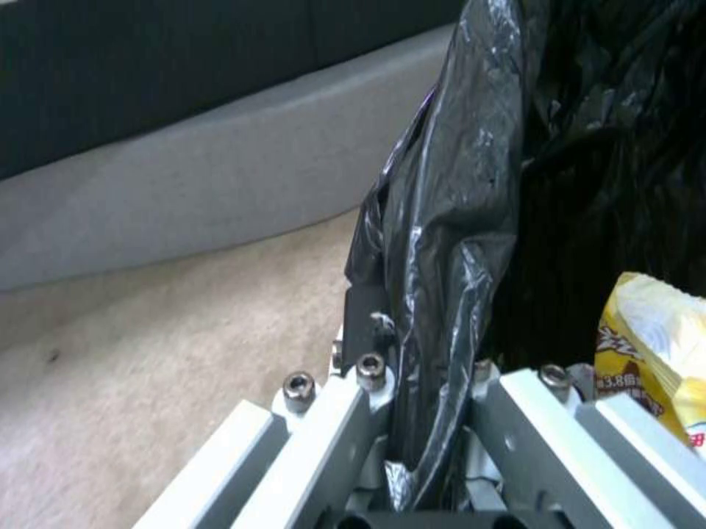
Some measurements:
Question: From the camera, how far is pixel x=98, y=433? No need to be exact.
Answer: 41 cm.

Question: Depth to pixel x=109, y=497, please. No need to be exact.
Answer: 36 cm.

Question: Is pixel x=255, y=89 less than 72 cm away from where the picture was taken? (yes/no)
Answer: Yes.

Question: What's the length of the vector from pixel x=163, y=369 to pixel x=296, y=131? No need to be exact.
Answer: 28 cm.

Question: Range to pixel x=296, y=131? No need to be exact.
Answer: 45 cm.

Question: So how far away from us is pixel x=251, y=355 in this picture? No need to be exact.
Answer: 43 cm.

